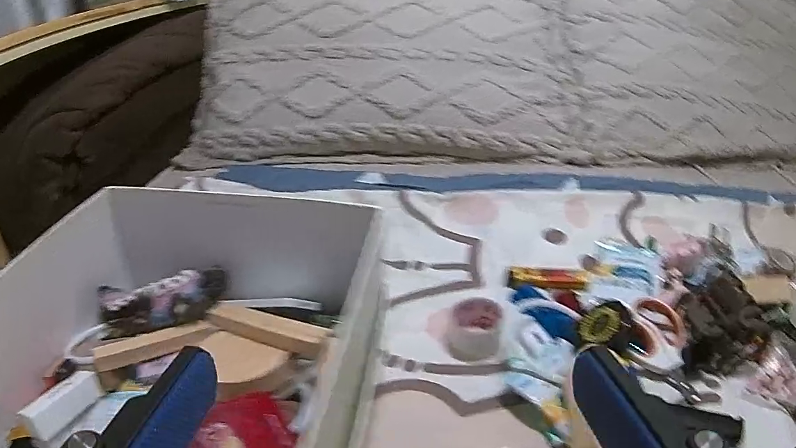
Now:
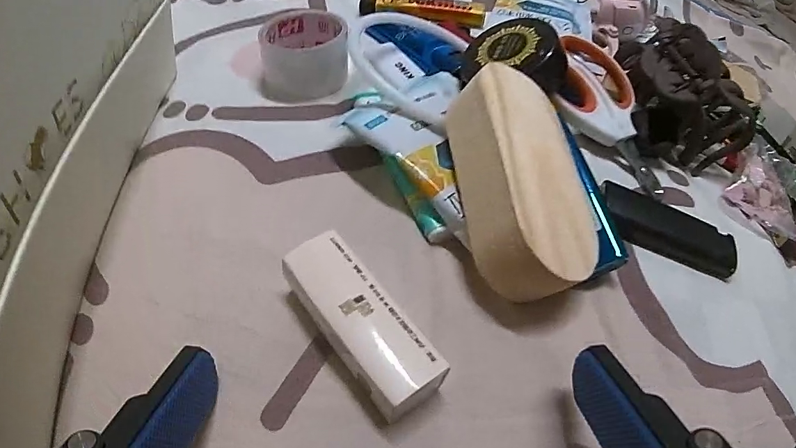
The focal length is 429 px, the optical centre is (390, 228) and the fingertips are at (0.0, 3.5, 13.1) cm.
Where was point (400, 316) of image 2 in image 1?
out of view
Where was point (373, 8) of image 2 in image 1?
[514, 282]
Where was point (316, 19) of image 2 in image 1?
[482, 304]
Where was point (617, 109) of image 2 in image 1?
[670, 348]
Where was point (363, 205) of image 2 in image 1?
[516, 427]
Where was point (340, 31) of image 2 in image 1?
[498, 314]
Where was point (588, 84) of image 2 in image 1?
[651, 335]
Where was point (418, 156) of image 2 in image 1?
[547, 402]
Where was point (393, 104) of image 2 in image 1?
[532, 370]
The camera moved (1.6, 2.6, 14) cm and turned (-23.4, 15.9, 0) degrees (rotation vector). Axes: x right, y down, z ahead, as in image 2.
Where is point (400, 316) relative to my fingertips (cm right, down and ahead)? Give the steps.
In image 1: out of view, so can't triangulate
Depth ~ 11.2 cm
Right of the camera = (x - centre x) * depth / focal length = (400 - 390) * 11.2 / 429 = 0.3 cm
Down from the camera = (y - centre y) * depth / focal length = (316 - 228) * 11.2 / 429 = 2.3 cm
From the fingertips = (right, down, depth) - fingertips = (0.3, 2.3, 11.2) - (0.0, 3.5, 13.1) = (0.3, -1.2, -1.9) cm
Would the fingertips close on that exact spot? maybe
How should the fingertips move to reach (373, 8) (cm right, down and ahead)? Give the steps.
In image 1: (514, 282)
Lens distortion: too large to triangulate
Depth ~ 23.7 cm
Right of the camera ~ -1.0 cm
Down from the camera ~ -13.4 cm
From the fingertips = (right, down, depth) - fingertips = (-1.0, -13.4, 23.7) - (0.0, 3.5, 13.1) = (-1.0, -16.9, 10.6) cm
Would the fingertips close on that exact spot? no
